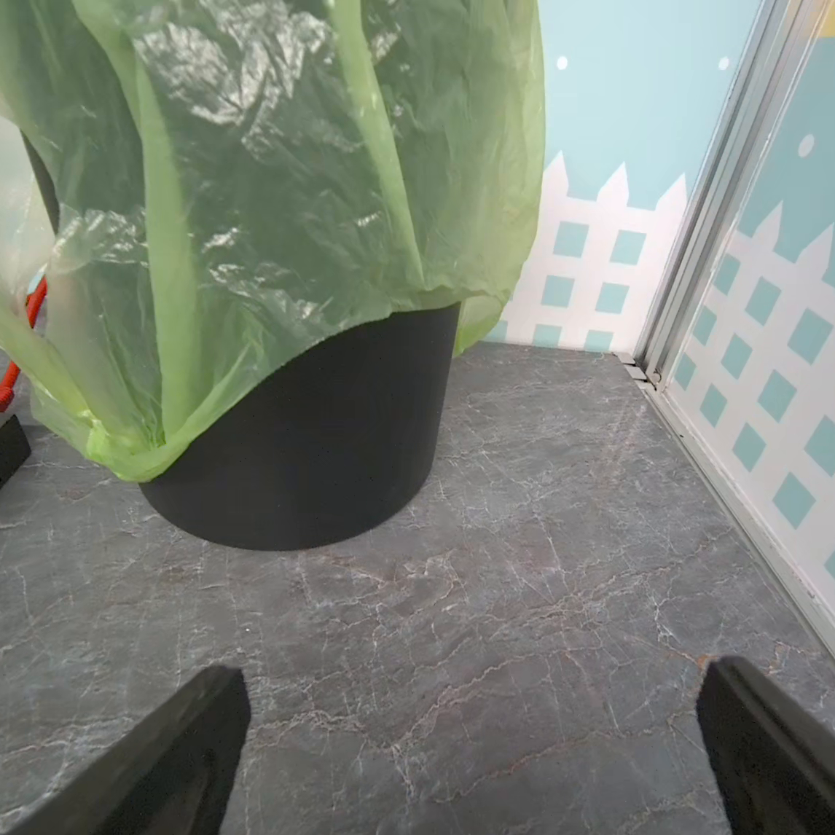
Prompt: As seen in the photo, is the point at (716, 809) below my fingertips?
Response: Yes.

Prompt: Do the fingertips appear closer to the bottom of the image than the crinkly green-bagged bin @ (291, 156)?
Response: Yes.

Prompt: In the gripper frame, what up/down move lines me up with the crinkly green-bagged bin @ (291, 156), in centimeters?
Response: Up by 9 cm.

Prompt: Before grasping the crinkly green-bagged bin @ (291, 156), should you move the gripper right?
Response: No.

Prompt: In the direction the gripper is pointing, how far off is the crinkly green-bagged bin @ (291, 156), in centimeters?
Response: 8 cm.

